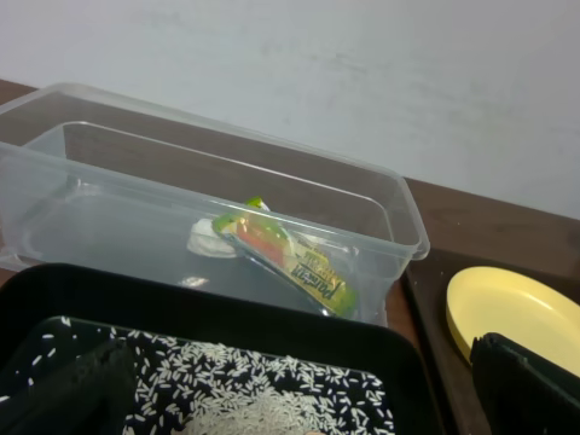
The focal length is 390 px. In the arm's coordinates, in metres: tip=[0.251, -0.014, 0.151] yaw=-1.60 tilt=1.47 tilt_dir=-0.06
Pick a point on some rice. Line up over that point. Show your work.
Rice: at (261, 375)
Going straight down, the gripper lands: below the picture
Error right in the picture: about 0.020 m
Error up in the picture: about 0.107 m
Picture right, in the arm's axes = (cos(yaw), sin(yaw)) = (cos(-1.60), sin(-1.60)) = (-0.029, -1.000)
Picture up, in the arm's axes = (-sin(yaw), cos(yaw)) = (1.000, -0.029)
Move = error right * picture right + error up * picture up = 0.020 * (-0.029, -1.000) + 0.107 * (1.000, -0.029) = (0.106, -0.023) m
Target = tip + move = (0.251, -0.014) + (0.106, -0.023) = (0.357, -0.037) m
Length of the move = sqrt(0.106^2 + (-0.023)^2) = 0.108 m
Lined up to begin with (within 0.02 m)? 0.108 >= 0.02, so no
